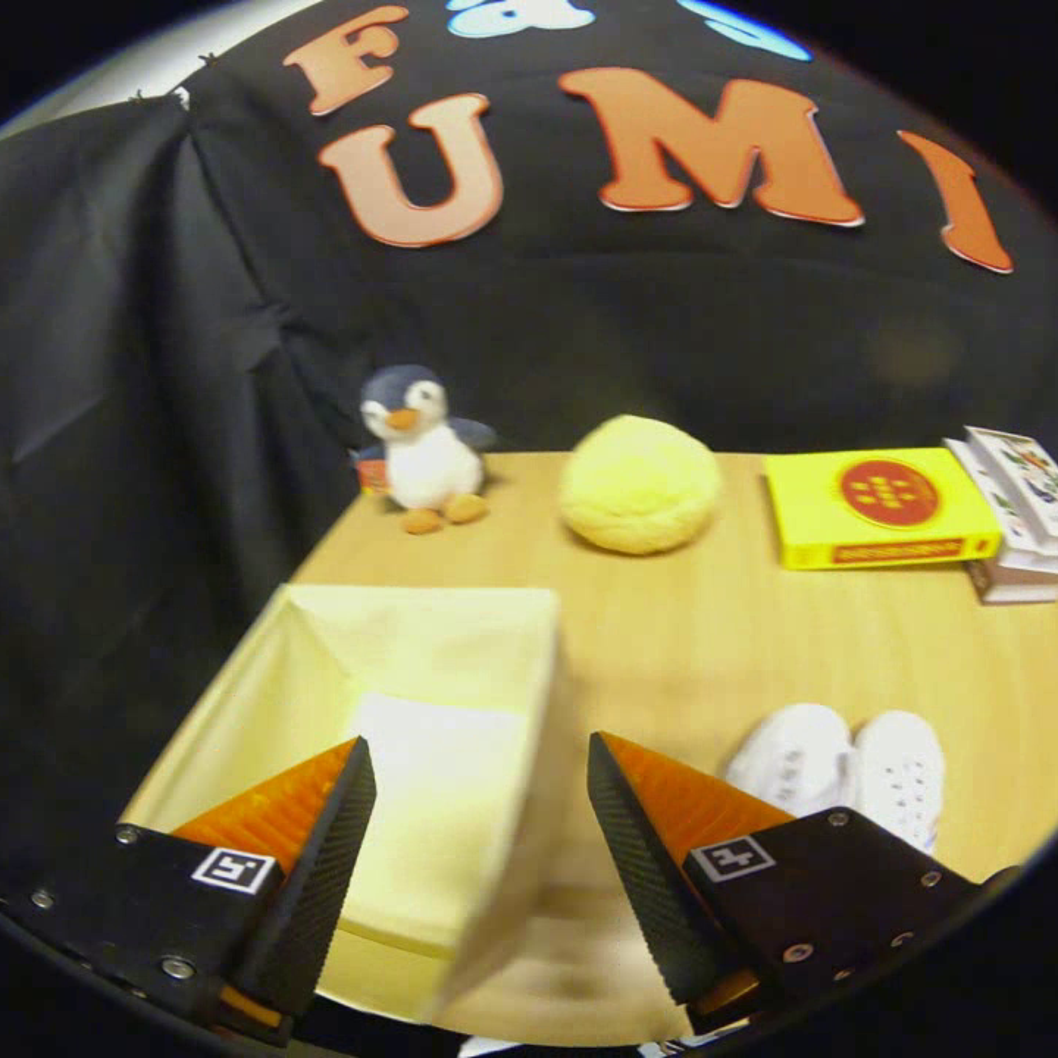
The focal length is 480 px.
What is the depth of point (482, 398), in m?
0.786
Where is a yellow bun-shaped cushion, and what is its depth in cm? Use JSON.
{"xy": [641, 482], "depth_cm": 42.4}
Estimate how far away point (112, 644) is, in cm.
66.6
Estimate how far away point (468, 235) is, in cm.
56.8
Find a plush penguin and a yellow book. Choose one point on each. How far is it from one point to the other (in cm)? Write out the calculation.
Plush penguin: pixel (432, 443), depth: about 55.8 cm
Yellow book: pixel (876, 509), depth: about 36.6 cm
Difference in the image plane: about 47.3 cm
Depth difference = 55.8 - 36.6 = 19.2 cm
Distance = sqrt(difference in the image plane^2 + depth difference^2) = sqrt(47.3^2 + 19.2^2) = 51.0 cm
